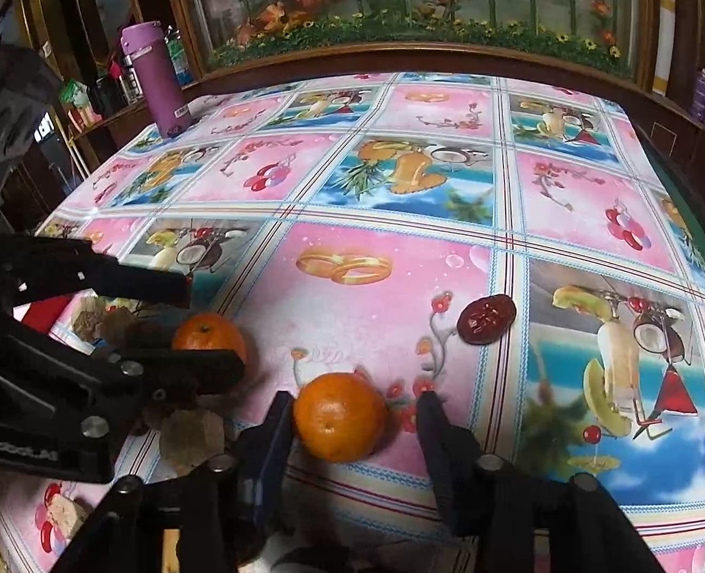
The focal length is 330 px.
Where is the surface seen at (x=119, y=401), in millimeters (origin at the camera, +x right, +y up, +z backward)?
(-63, -30, -70)

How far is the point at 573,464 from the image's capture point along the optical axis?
9.4 centimetres

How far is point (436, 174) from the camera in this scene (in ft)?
0.774

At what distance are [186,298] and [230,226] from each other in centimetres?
7.0

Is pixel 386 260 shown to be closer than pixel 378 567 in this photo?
No

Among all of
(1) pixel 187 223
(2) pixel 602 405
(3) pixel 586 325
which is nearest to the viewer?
(2) pixel 602 405

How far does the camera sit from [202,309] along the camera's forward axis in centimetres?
17.5

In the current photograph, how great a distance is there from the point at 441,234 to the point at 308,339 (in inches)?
3.87

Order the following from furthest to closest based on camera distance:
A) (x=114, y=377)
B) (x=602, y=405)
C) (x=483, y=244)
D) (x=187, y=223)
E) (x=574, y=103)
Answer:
(x=574, y=103) → (x=187, y=223) → (x=483, y=244) → (x=602, y=405) → (x=114, y=377)

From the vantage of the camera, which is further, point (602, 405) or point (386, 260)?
point (386, 260)

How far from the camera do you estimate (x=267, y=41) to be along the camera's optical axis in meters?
1.021

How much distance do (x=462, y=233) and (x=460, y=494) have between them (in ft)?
0.497

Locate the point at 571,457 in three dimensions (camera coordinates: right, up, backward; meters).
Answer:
(0.087, -0.065, -0.096)

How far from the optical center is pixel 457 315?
150 mm

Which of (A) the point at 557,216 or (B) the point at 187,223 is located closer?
(A) the point at 557,216

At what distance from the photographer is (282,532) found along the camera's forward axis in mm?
95

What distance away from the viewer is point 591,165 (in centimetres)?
23.8

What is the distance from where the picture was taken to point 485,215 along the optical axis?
0.197m

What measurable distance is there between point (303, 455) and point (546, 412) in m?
0.100

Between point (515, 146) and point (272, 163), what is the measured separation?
222 mm

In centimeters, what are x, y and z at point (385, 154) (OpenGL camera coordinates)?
(2.8, 11.2, -26.5)

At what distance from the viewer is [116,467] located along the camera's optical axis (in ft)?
0.372

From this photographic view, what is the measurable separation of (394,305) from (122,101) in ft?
6.251
